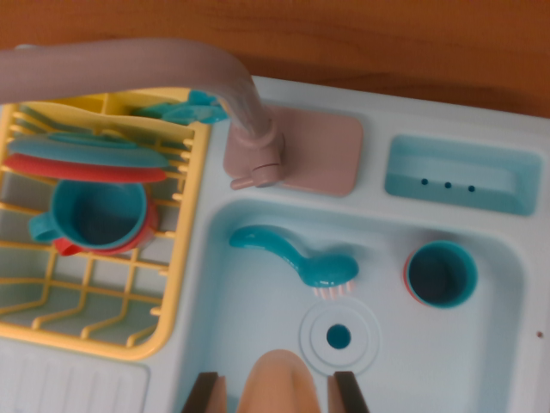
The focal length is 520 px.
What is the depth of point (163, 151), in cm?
38.9
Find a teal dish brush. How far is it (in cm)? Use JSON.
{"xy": [329, 273], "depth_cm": 36.2}
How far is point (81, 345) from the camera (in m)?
0.336
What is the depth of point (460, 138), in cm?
33.5
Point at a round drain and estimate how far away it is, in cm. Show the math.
Location: (339, 330)
Edges: (300, 337), (379, 334)
Span in pixels = sqrt((379 - 300)^2 + (337 - 334)^2) = 79 px
Actual span ≈ 5.8 cm
Distance = focal length * actual span / span in pixels = 520 * 5.8 / 79 = 38.2 cm
